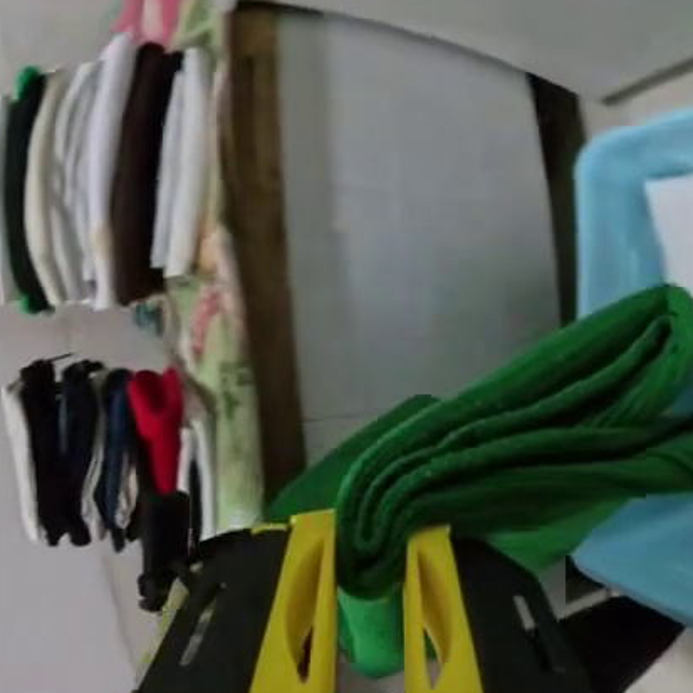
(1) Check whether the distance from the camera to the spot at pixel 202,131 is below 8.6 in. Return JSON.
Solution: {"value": false}
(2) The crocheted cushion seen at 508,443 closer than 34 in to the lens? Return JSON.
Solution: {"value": null}
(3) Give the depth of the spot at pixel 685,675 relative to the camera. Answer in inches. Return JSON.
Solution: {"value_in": 22.3}
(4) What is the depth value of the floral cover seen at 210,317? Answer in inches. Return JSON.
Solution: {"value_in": 20.1}
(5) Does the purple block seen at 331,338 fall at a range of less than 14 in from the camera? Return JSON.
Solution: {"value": null}
